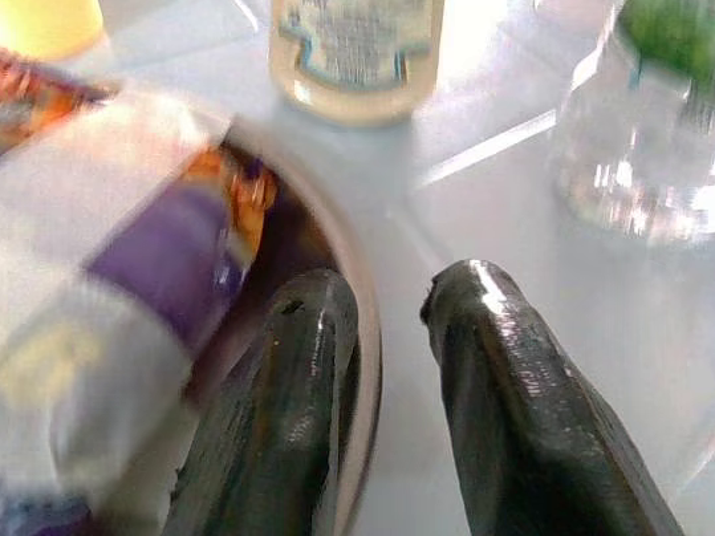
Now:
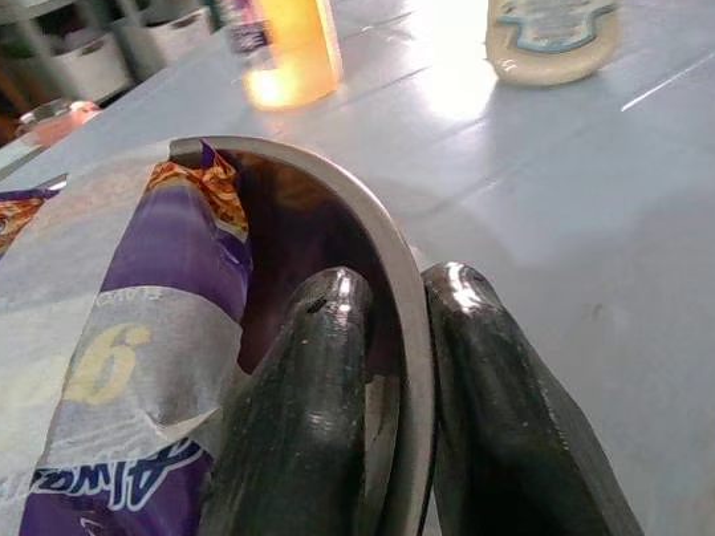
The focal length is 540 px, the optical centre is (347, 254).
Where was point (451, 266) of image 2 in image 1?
on the gripper
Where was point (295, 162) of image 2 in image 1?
moved
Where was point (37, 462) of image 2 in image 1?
moved
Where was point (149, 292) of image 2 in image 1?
moved
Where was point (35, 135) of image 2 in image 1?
out of view
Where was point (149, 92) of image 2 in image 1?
out of view
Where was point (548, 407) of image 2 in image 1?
on the gripper
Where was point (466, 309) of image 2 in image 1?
on the gripper
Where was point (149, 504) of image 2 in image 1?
on the gripper
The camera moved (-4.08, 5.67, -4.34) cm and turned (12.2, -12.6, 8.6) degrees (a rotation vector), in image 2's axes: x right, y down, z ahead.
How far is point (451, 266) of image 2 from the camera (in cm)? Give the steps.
Same point in image 1: it moves with the camera, so can't triangulate
Depth by eye ~ 8.4 cm
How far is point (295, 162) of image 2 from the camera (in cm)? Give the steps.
Same point in image 1: it moved, so can't triangulate
Depth by eye ~ 13.6 cm
